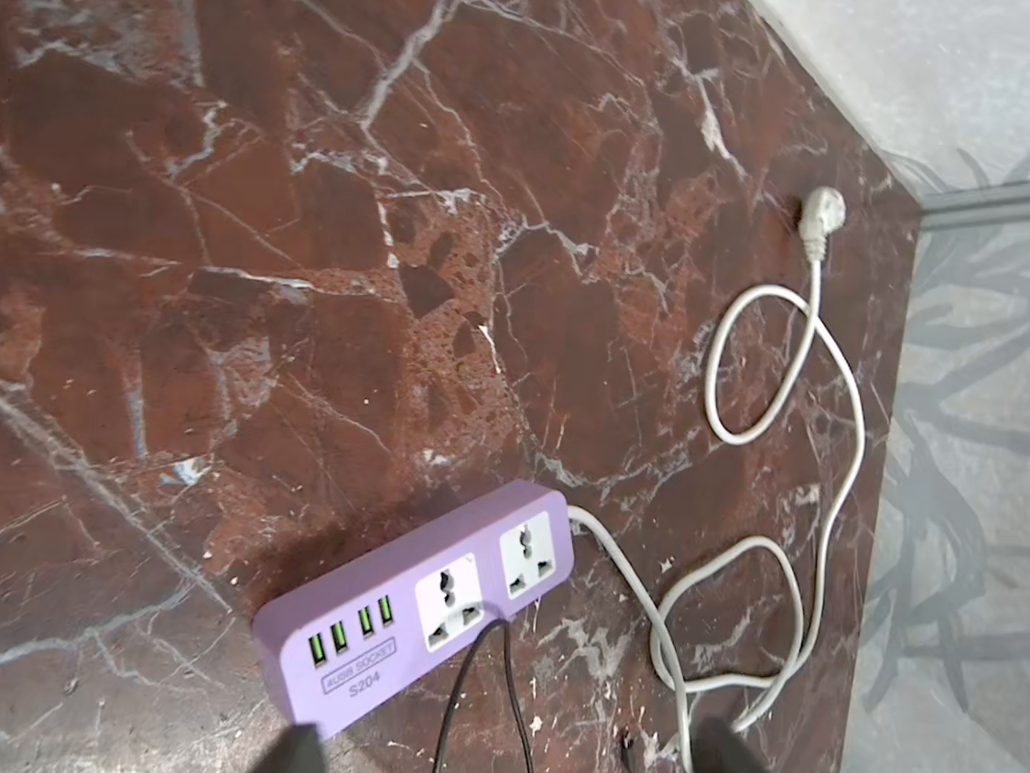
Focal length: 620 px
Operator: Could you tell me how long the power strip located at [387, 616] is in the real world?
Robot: Approximately 160 mm.
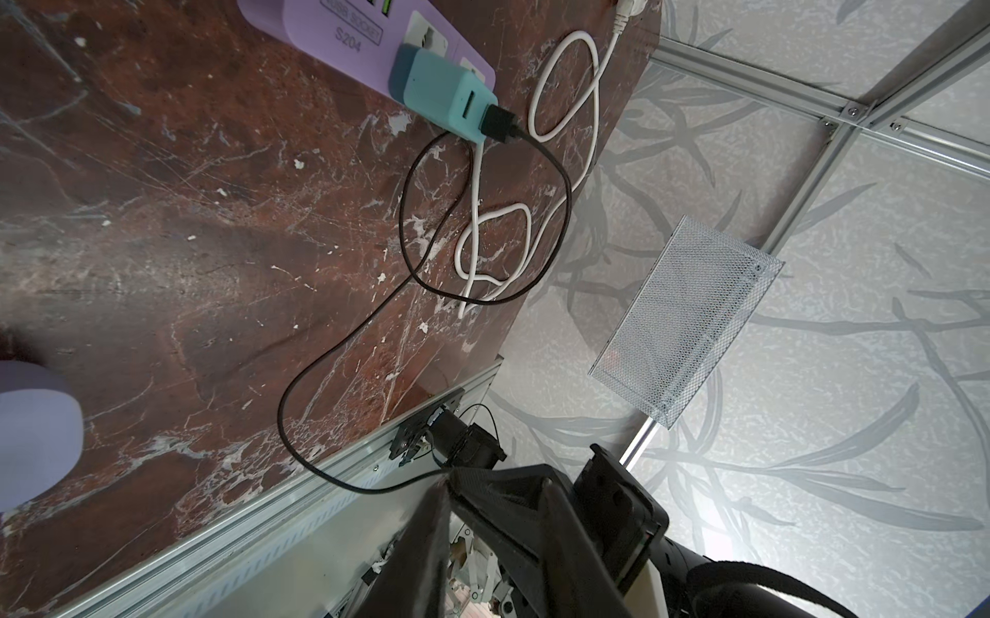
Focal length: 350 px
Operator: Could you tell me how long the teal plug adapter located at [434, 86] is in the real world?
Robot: Approximately 52 mm.
